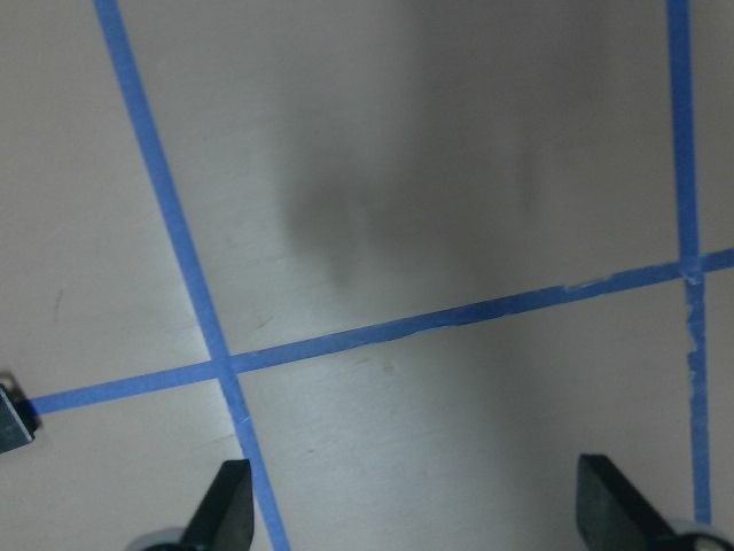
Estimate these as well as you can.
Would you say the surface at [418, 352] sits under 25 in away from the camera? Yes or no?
yes
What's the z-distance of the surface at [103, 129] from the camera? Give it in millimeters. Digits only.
237
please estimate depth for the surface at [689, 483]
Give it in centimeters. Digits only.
30.0
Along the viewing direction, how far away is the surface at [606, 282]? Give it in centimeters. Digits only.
26.4
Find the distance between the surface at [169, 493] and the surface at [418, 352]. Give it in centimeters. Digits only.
15.8
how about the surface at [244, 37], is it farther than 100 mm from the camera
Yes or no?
yes
